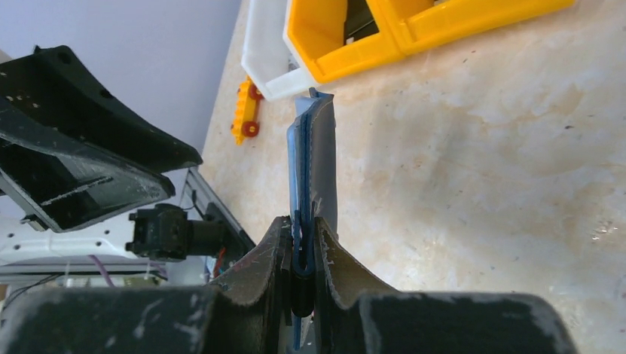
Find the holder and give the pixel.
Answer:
[312,157]

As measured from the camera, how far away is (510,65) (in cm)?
23.9

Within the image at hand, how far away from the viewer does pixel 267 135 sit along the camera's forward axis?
52.4 centimetres

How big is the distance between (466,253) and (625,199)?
9.8cm

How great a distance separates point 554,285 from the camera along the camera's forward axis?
0.199m

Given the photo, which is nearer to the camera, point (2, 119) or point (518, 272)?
point (2, 119)

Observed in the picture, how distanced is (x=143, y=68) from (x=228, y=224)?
40.6 centimetres

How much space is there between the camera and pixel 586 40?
204mm

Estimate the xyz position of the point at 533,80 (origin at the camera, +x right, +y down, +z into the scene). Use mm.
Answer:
(153, -67, 225)

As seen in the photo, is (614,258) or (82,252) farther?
(82,252)

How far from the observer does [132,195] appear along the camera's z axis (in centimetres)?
20.0

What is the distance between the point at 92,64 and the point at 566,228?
79.7 cm

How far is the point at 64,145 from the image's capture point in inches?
7.18

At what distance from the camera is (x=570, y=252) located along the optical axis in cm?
19.5

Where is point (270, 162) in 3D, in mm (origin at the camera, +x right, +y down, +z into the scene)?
(-65, -23, 503)

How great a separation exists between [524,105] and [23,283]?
954mm

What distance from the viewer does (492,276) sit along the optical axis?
0.228 metres

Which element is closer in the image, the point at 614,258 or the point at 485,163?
the point at 614,258
